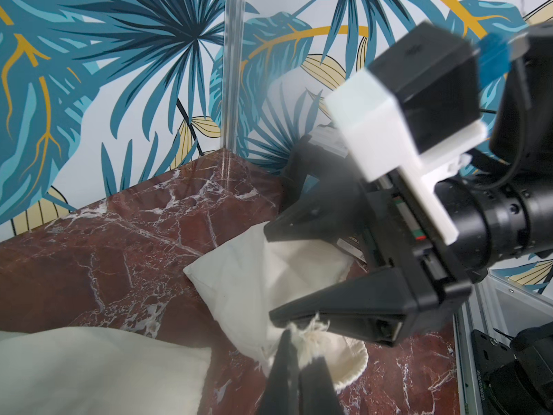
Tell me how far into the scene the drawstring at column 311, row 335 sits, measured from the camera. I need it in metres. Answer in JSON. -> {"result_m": 0.086}
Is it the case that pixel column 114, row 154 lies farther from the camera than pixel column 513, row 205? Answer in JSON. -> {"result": true}
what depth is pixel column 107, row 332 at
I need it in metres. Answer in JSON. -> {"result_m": 0.266}
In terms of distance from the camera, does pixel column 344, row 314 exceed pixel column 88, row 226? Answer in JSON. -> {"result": false}
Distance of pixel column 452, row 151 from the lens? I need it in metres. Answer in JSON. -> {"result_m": 0.082}
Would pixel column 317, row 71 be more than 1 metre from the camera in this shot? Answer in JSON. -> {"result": false}
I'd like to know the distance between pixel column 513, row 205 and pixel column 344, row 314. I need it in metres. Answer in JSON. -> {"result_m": 0.115}
